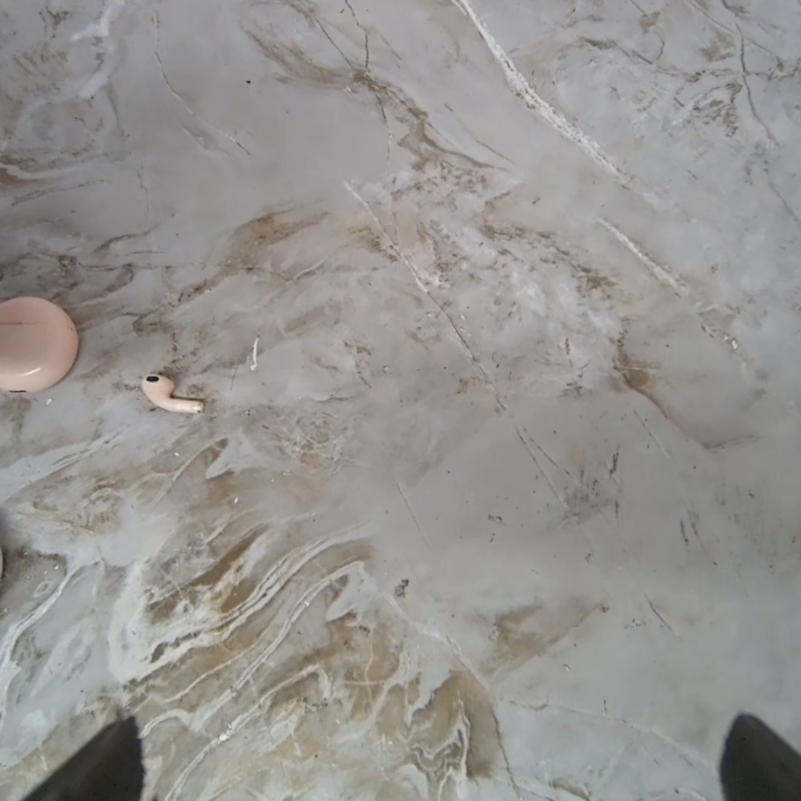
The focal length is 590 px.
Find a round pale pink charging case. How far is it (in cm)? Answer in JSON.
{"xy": [26, 332], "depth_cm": 30.9}
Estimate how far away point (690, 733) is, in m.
0.285
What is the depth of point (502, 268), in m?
0.356
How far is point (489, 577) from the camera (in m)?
0.302
